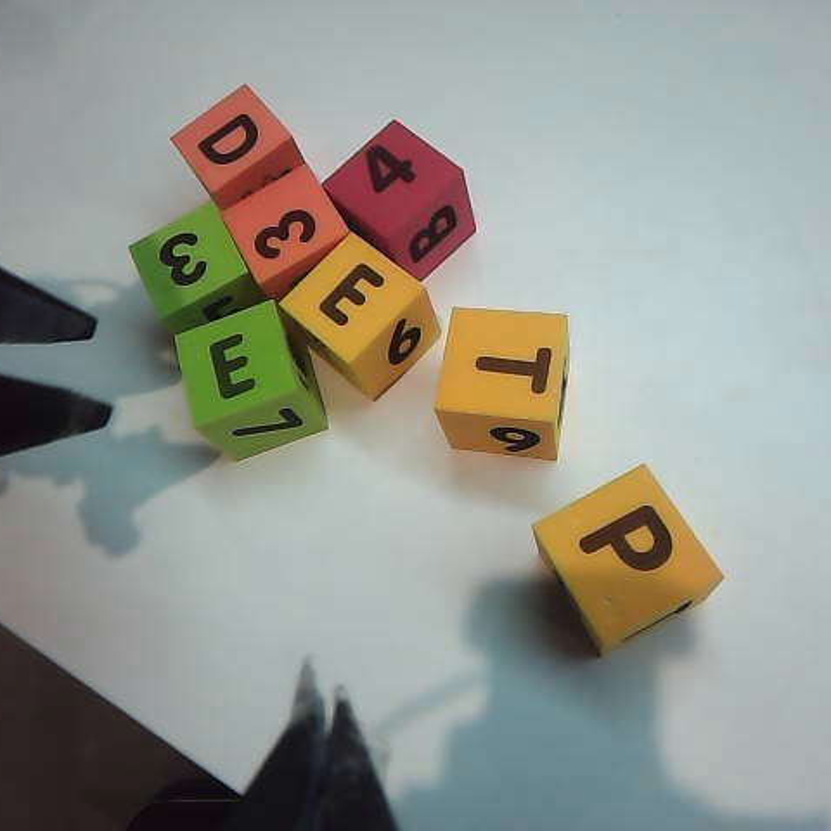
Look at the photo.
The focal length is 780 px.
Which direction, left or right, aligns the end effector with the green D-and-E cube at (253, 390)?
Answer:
The green D-and-E cube at (253, 390) is positioned to the gripper's left.
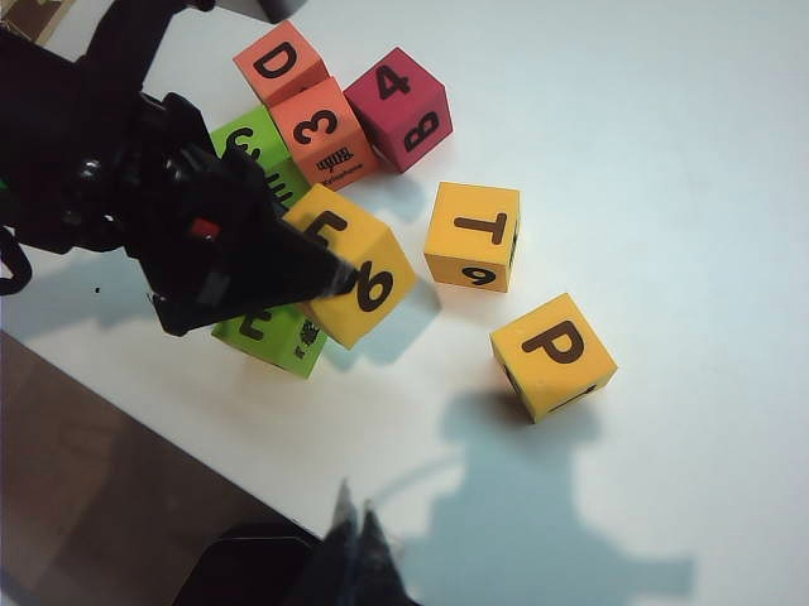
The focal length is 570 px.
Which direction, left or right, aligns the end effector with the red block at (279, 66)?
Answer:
The red block at (279, 66) is positioned to the gripper's left.
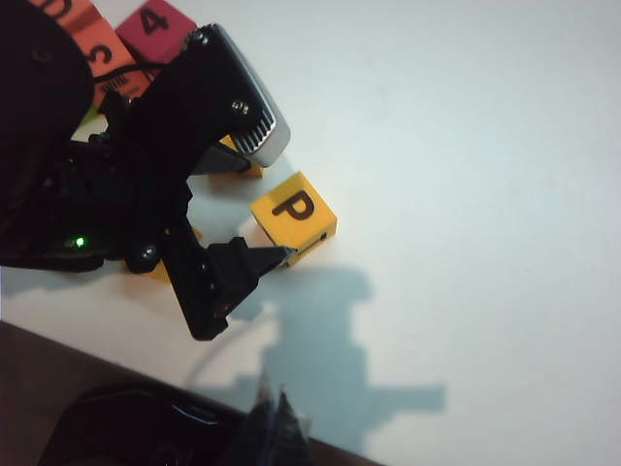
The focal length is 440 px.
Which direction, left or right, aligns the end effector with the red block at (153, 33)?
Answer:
The red block at (153, 33) is positioned to the gripper's left.
